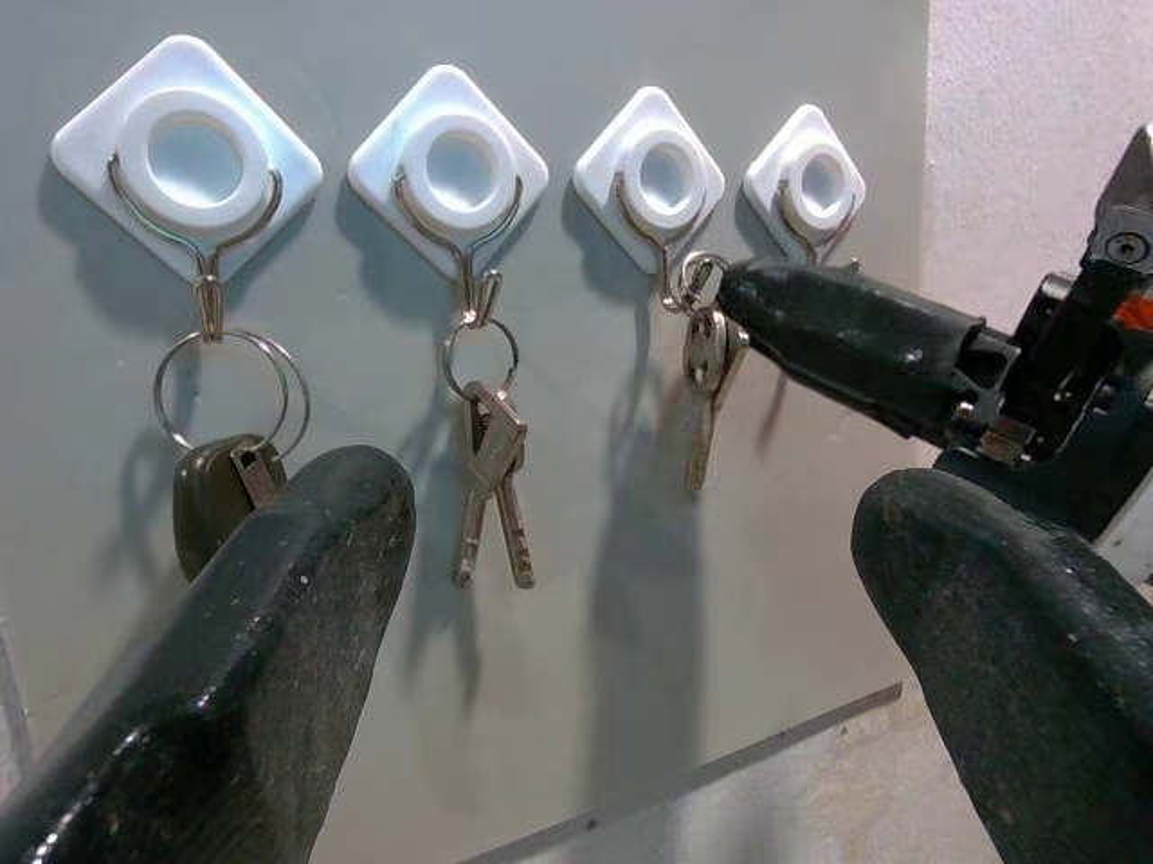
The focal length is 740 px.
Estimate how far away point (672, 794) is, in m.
0.26
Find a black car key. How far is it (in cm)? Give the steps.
Position in the image: (226, 477)
Endpoints: (174, 532), (265, 441)
Size in pixels = sqrt((265 - 174)^2 + (532 - 441)^2) = 129 px
Real size ≈ 2.6 cm
Depth = focal length * real size / size in pixels = 740 * 2.6 / 129 = 14.9 cm
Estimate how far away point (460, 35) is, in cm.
18.2
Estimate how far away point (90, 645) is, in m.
0.16
